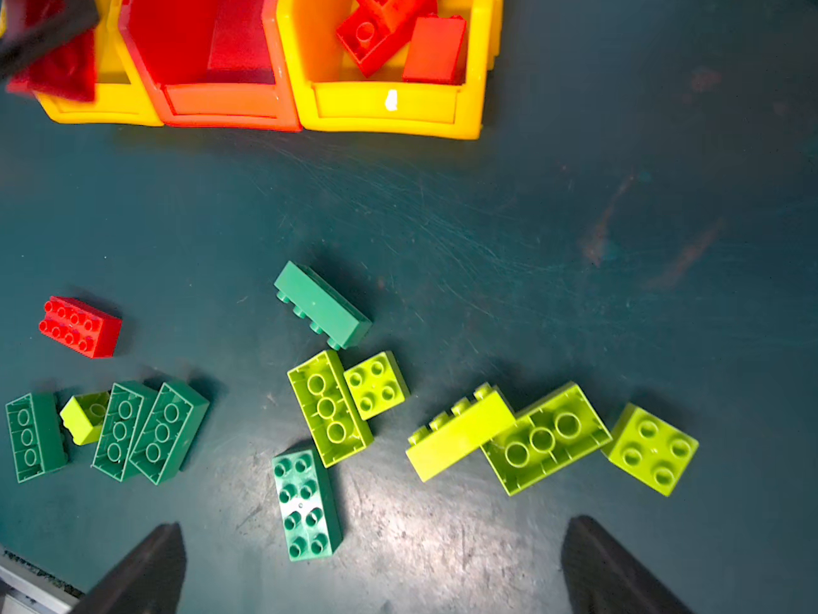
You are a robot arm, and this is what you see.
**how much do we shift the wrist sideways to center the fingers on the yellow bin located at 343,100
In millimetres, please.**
left 14

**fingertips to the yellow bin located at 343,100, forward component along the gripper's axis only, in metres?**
0.238

